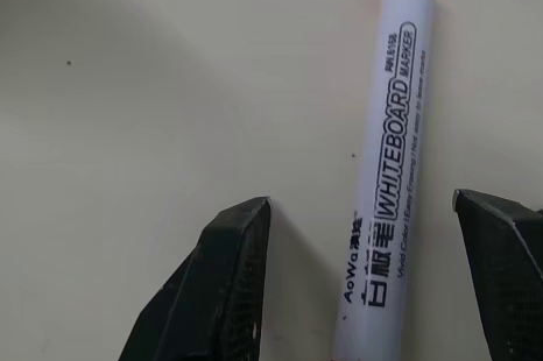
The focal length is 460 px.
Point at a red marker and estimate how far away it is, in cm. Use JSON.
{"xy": [381, 197], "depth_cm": 10.2}
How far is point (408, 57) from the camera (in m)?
0.113
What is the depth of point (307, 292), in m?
0.107
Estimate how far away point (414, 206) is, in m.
0.107
